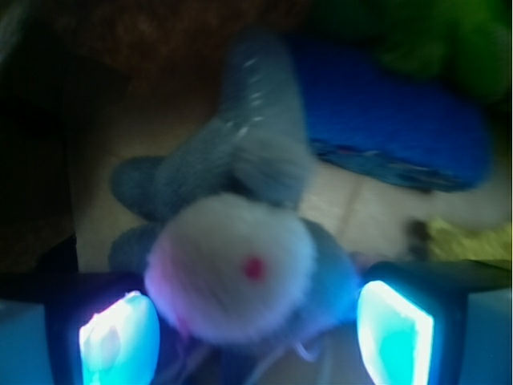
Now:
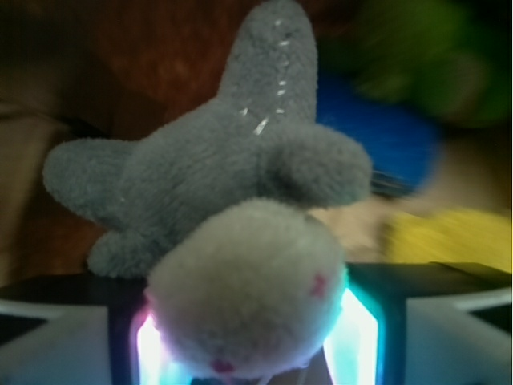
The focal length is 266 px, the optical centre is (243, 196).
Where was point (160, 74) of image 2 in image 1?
[120, 31]
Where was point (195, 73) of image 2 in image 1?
[168, 30]
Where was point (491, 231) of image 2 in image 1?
out of view
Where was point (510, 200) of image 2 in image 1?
out of view
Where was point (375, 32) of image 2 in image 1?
out of view
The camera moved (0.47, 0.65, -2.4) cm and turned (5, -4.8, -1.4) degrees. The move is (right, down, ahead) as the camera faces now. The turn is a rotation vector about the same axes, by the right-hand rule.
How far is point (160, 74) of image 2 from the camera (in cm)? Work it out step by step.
Same point in image 1: (120, 31)
Lens distortion: too large to triangulate
Estimated depth ≈ 10.9 cm
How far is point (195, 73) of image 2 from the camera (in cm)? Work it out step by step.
Same point in image 1: (168, 30)
Lens distortion: too large to triangulate
Estimated depth ≈ 11.3 cm
